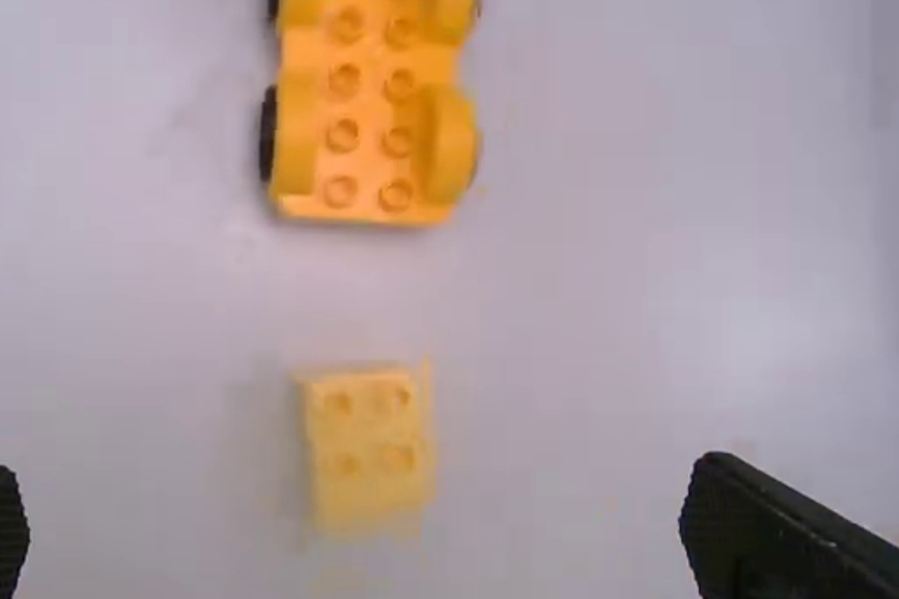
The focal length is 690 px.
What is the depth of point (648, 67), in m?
0.242
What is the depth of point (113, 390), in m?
0.195
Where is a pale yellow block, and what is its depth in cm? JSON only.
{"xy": [367, 447], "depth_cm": 18.6}
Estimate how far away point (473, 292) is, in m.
0.220
